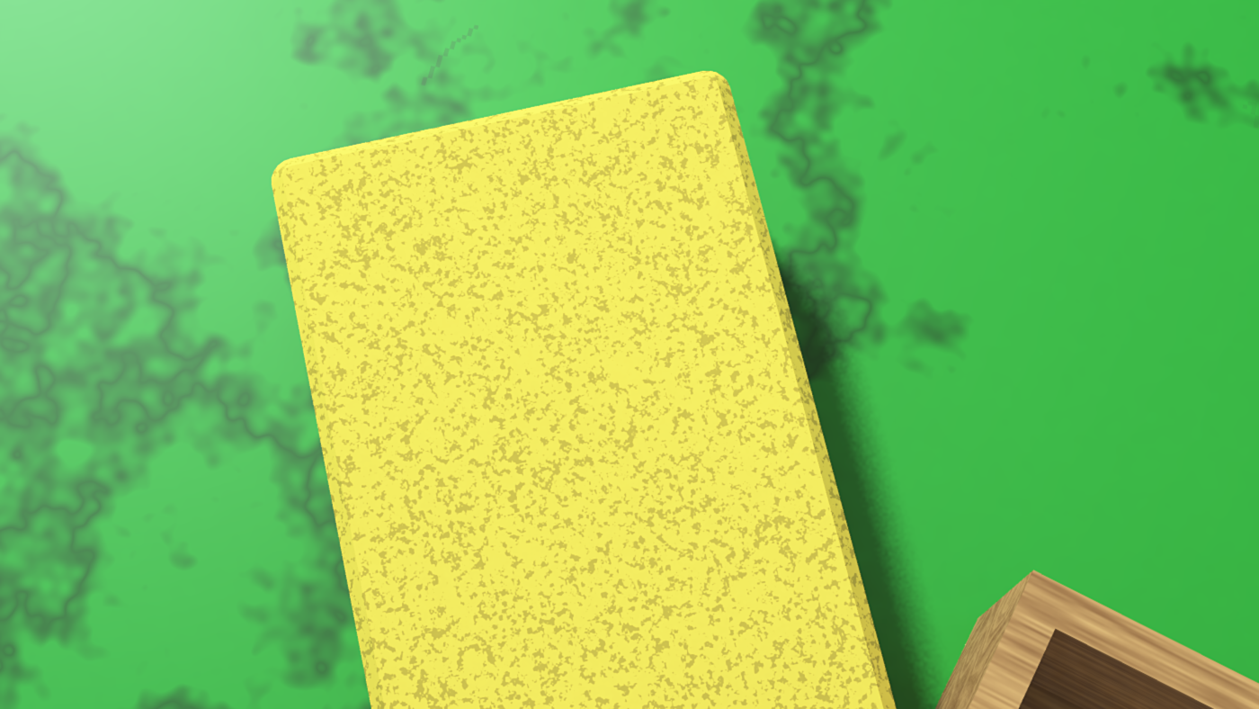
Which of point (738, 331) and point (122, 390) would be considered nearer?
point (738, 331)

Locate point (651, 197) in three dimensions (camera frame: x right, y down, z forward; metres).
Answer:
(0.003, -0.023, 0.282)

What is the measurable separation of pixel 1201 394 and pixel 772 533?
0.089 meters

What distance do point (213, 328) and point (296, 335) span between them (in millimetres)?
14

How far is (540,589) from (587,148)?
66mm

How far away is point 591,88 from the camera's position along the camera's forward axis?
32.9cm

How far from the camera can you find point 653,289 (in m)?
0.278

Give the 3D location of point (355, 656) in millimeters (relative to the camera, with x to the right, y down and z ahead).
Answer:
(-43, 48, 302)

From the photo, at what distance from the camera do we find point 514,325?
0.276 m

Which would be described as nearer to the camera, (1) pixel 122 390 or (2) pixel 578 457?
(2) pixel 578 457

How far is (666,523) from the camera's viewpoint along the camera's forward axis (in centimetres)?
26.8

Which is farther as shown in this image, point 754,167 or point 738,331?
point 754,167

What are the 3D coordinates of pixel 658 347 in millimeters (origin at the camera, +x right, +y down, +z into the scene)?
(4, -1, 275)

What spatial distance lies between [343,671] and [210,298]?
0.066 m

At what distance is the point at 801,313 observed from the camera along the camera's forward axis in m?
0.318

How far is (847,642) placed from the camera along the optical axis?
0.263 meters

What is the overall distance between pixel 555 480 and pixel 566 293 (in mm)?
28

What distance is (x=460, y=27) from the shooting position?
1.091 feet

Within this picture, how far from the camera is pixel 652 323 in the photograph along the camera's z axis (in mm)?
276

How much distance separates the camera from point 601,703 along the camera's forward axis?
0.856 ft
